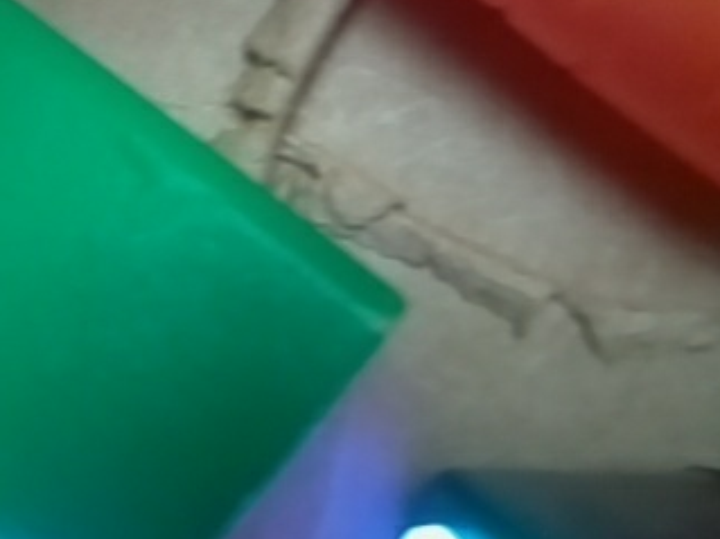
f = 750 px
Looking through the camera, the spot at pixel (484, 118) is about 7.0 cm away.
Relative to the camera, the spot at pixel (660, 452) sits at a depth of 7.0 cm.
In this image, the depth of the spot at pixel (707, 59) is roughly 5.2 cm.
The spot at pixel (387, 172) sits 6.8 cm from the camera.
